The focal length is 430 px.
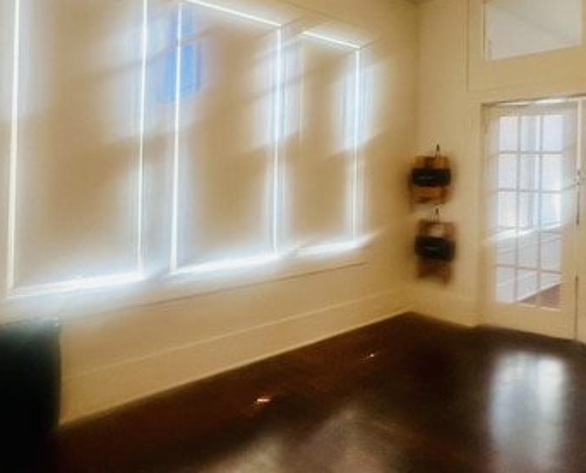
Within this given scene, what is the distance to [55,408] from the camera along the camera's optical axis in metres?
2.35

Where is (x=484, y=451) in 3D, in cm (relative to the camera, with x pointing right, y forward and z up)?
(97, 241, -104)

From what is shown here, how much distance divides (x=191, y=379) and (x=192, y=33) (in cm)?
233

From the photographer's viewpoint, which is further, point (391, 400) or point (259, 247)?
point (259, 247)

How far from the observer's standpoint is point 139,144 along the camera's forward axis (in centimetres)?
264

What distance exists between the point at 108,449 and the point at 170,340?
28.7 inches

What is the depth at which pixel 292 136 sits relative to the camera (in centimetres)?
345

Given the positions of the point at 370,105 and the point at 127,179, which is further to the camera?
the point at 370,105

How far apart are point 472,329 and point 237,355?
88.0 inches

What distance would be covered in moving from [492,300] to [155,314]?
10.2 ft

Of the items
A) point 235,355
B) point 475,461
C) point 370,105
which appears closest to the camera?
point 475,461

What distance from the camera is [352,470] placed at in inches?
89.0

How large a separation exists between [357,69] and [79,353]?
3.17 m

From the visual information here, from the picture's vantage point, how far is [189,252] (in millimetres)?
3009

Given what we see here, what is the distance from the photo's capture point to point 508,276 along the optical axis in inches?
167

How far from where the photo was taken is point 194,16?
273 centimetres

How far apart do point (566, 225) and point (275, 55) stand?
9.54 feet

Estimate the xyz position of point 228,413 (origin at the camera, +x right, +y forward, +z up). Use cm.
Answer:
(-37, 272, -98)

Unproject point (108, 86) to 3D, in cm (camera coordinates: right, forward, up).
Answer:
(-110, 246, 91)

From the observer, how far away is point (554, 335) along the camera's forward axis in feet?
13.1

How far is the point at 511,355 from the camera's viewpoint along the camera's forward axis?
11.9 feet

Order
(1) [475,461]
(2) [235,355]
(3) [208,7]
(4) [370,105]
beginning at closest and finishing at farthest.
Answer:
(1) [475,461] < (3) [208,7] < (2) [235,355] < (4) [370,105]

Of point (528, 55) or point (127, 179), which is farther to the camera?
point (528, 55)
